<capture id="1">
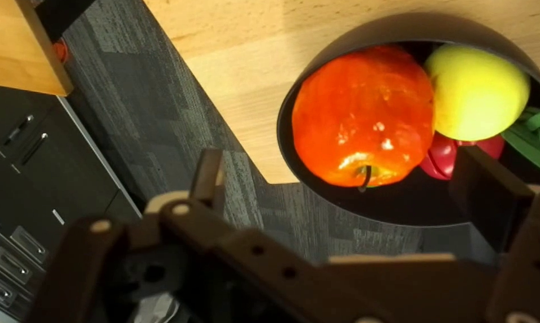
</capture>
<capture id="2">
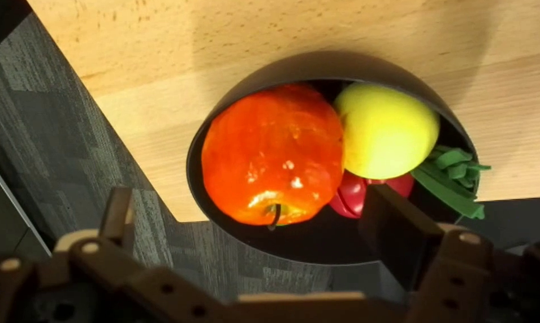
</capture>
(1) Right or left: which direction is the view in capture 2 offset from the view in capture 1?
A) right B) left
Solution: A)
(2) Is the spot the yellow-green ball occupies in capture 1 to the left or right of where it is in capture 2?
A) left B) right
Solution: B)
